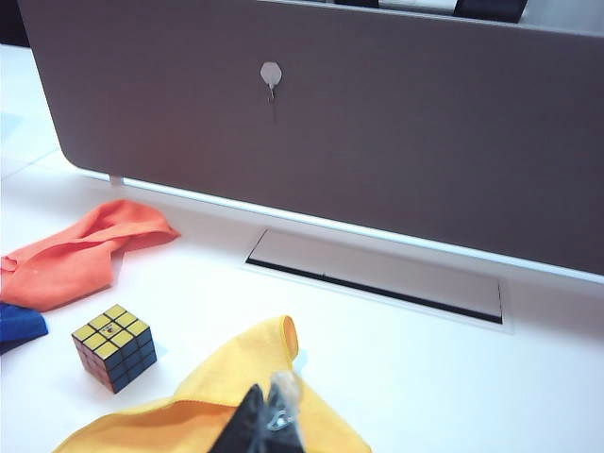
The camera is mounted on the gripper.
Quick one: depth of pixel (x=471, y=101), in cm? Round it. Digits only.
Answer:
55
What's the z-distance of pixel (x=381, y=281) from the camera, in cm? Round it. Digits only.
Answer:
63
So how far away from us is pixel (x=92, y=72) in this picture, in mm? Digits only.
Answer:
679
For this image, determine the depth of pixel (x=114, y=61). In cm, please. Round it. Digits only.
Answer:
66
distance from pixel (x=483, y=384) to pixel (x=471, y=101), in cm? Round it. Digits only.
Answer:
35
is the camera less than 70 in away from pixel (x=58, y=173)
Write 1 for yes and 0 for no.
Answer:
1
